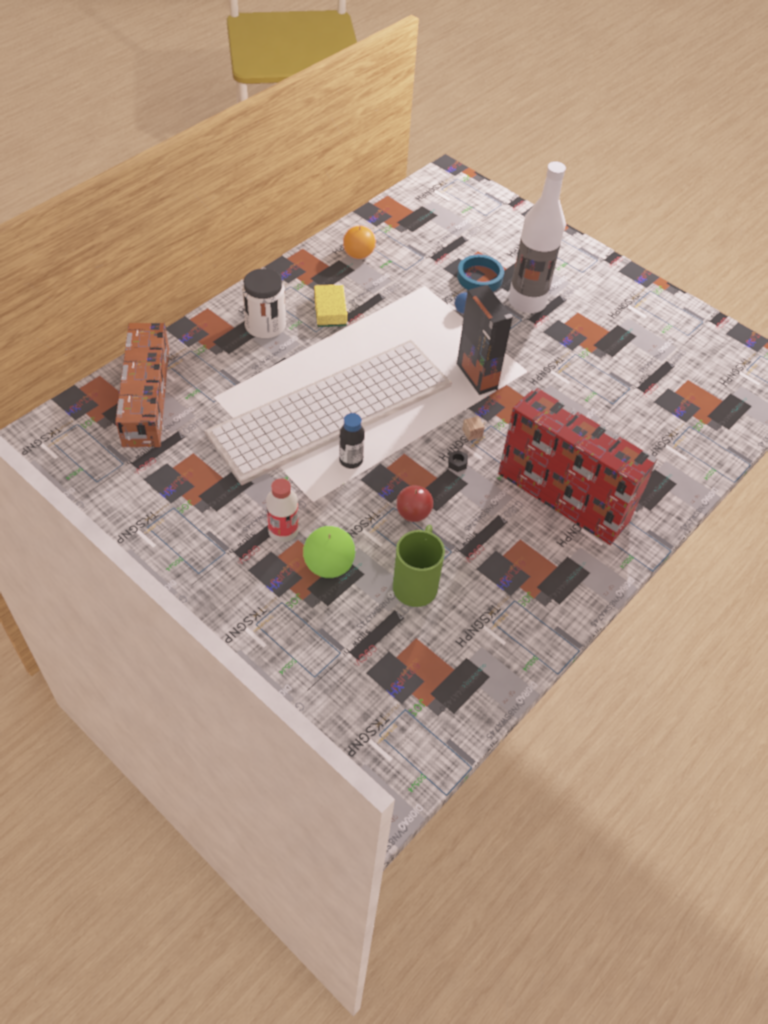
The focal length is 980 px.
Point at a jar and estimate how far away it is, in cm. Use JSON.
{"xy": [264, 303], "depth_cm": 176.2}
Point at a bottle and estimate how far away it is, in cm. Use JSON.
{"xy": [351, 441], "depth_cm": 160.6}
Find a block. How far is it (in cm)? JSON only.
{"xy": [473, 428], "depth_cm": 169.5}
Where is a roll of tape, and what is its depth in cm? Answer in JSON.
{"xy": [483, 263], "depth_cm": 198.5}
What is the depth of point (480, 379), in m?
1.750
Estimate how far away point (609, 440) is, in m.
1.506
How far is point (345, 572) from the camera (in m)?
1.540
